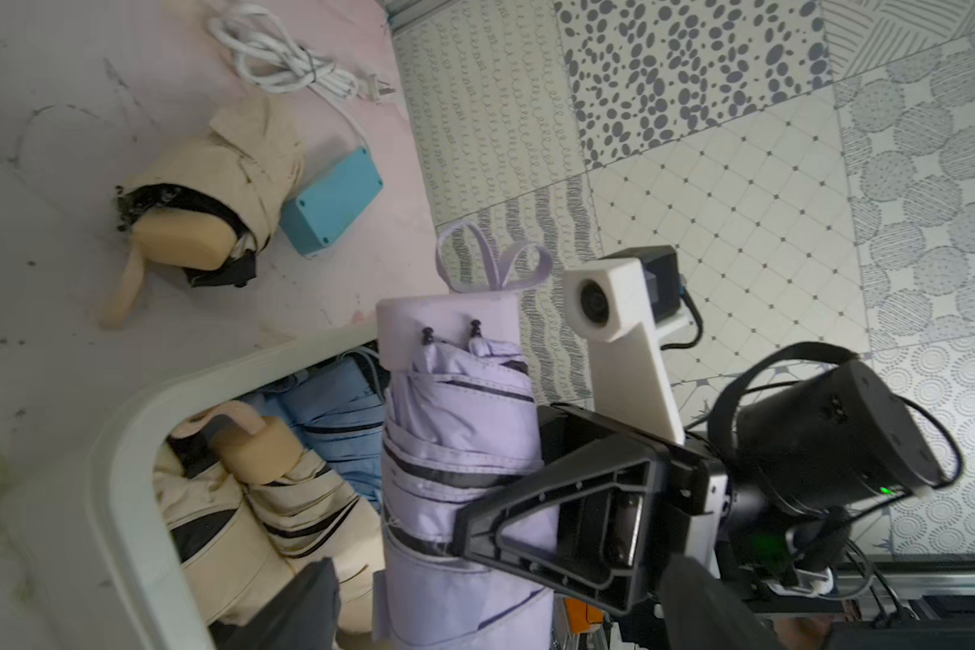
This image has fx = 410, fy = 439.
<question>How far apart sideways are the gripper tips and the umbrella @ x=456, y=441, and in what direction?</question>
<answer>0.6 in left</answer>
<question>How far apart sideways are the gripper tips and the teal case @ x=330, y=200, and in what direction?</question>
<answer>6.8 in left</answer>
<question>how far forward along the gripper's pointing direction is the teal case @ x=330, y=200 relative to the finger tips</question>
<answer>14.6 in</answer>
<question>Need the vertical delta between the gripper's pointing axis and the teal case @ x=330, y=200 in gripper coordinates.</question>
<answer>1.2 in up</answer>
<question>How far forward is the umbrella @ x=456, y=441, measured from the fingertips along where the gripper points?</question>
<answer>2.0 in</answer>
